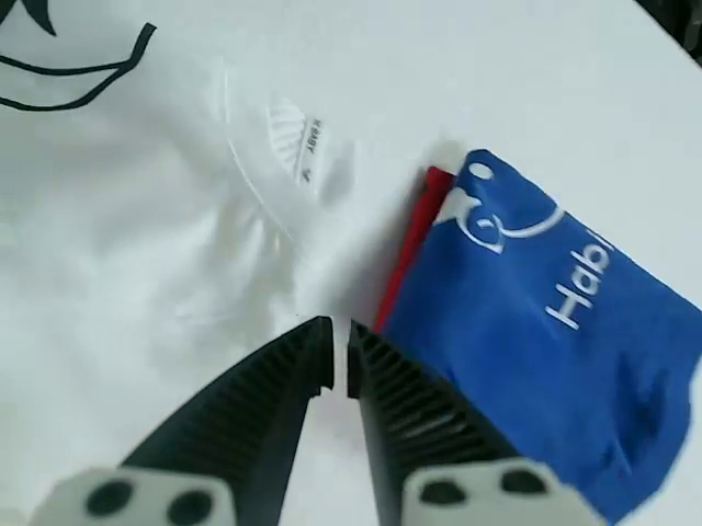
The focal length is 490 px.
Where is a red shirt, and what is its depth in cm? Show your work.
Position in the image: (412, 247)
Endpoints: (385, 323), (442, 169)
Apparent size = sqrt((442 - 385)**2 + (323 - 169)**2) = 164 px
True size ~ 9.1 cm
Depth = focal length * true size / apparent size = 490 * 9.1 / 164 = 27.2 cm
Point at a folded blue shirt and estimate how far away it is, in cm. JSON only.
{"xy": [548, 328], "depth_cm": 25.4}
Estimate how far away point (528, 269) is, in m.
0.255
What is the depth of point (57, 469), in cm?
19.7
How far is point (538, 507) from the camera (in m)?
0.071
